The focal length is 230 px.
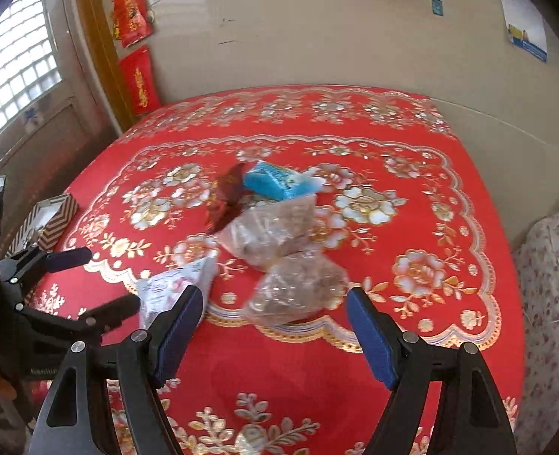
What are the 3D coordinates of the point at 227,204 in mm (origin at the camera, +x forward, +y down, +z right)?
(199, -21, -46)

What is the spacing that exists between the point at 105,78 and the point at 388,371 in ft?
3.32

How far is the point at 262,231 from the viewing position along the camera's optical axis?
165 mm

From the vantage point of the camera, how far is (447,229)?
18.3 centimetres

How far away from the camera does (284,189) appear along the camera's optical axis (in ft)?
0.71

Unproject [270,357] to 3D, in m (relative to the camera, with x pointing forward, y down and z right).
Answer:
(0.140, 0.089, -0.006)

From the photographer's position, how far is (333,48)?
43.5cm

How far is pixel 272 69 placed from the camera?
518mm

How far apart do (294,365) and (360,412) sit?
0.06 metres

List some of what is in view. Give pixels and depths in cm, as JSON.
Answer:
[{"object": "counter", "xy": [445, 198], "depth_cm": 20.8}]

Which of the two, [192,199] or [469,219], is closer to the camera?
[469,219]

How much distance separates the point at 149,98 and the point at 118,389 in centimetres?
84.4

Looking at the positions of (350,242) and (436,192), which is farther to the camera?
(436,192)

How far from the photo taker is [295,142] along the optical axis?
317 mm

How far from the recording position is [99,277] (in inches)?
8.03

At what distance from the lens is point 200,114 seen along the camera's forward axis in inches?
18.78

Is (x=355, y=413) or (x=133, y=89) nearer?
(x=355, y=413)

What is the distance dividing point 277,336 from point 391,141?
29.9cm
